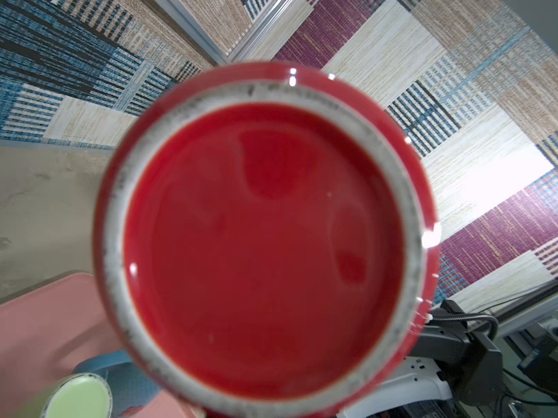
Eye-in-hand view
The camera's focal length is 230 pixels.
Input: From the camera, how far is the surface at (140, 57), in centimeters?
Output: 50.2
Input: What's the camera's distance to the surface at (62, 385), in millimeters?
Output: 204
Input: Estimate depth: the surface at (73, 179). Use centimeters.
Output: 46.0
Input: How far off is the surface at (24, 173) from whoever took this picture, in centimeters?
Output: 38.5
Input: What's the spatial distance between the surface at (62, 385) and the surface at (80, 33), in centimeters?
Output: 50.9
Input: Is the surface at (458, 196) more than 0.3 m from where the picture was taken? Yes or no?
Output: Yes.
